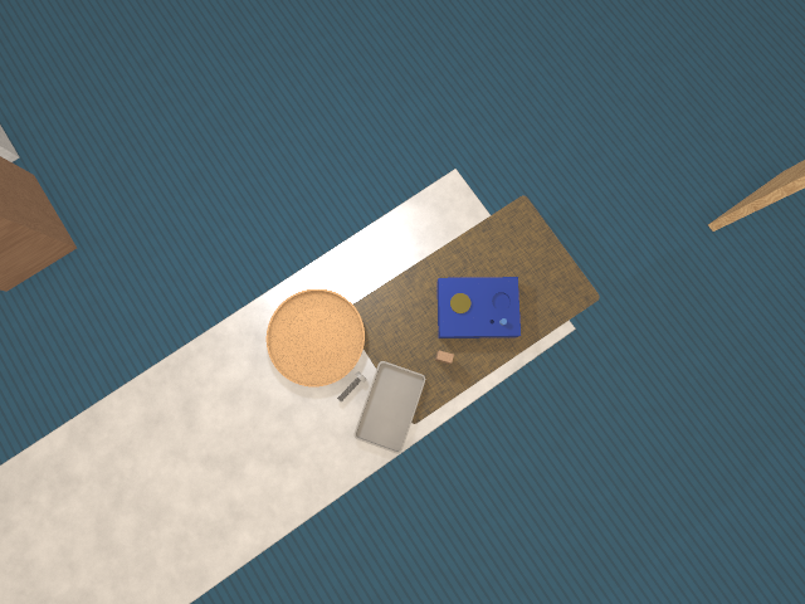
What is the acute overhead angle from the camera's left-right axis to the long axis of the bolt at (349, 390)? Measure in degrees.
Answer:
47°
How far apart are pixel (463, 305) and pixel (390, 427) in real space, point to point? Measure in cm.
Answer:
34 centimetres
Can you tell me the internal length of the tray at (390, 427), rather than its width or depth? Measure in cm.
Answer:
19 centimetres
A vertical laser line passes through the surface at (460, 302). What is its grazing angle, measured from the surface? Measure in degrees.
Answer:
89°
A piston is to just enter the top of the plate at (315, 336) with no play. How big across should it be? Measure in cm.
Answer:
23 centimetres
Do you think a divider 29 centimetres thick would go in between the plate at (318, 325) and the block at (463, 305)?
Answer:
No
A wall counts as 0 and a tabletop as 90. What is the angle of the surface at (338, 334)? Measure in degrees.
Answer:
90°
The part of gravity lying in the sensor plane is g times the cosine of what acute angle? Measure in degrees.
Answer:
81°
